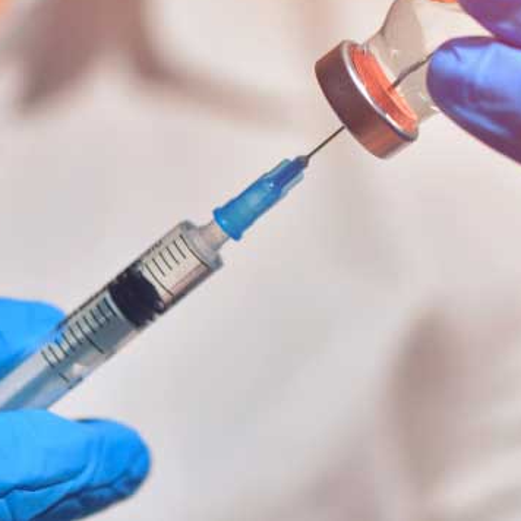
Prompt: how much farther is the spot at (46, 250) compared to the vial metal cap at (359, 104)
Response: ~127 mm

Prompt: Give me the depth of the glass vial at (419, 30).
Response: ~322 mm

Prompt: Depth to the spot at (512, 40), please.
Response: ~305 mm

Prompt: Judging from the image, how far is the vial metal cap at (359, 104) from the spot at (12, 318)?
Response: ~87 mm

